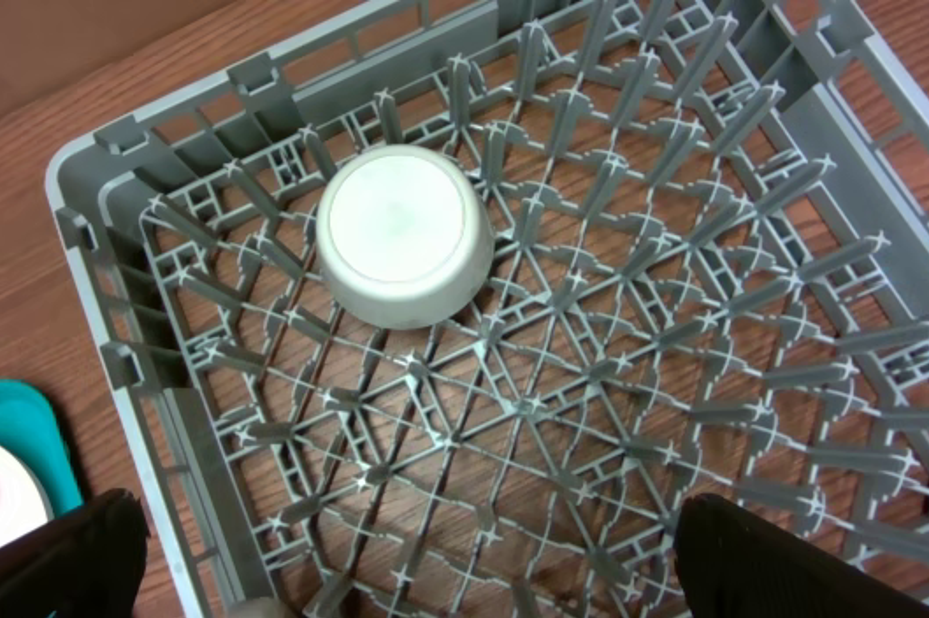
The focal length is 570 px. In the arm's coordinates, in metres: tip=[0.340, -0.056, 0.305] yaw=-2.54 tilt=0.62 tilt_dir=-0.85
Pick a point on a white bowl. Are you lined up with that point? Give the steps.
White bowl: at (404, 230)
Where the gripper would land if lowered straight down: (447, 447)
Offset right in the picture: about -0.023 m
Offset up in the picture: about 0.127 m
Picture right, in the arm's axes = (cos(yaw), sin(yaw)) = (cos(-2.54), sin(-2.54)) = (-0.824, -0.566)
Picture up, in the arm's axes = (-sin(yaw), cos(yaw)) = (0.566, -0.824)
Move = offset right * picture right + offset up * picture up = -0.023 * (-0.824, -0.566) + 0.127 * (0.566, -0.824) = (0.091, -0.092) m
Goal = tip + move = (0.340, -0.056) + (0.091, -0.092) = (0.431, -0.148) m
Distance to move = sqrt(0.091^2 + (-0.092)^2) = 0.129 m
Lined up (within 0.02 m)? 0.129 >= 0.02, so no
